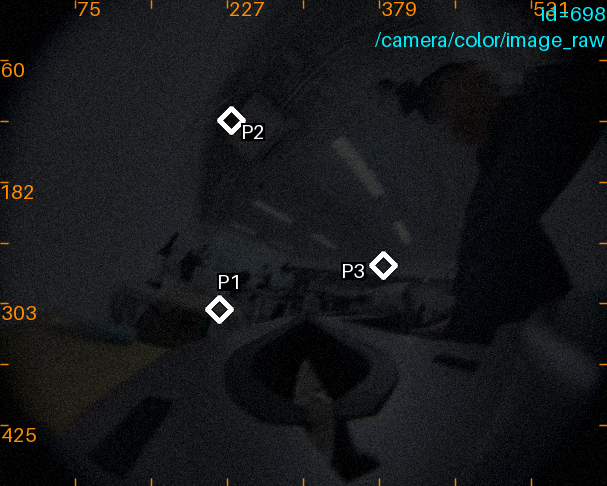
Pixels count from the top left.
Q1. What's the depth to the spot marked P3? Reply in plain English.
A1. 15.8 ft, roughly.

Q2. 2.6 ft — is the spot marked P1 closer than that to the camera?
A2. Nope.

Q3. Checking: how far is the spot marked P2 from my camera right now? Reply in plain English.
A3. That's 5.6 ft.

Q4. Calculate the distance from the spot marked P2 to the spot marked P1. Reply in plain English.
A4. Close to 8.8 ft.

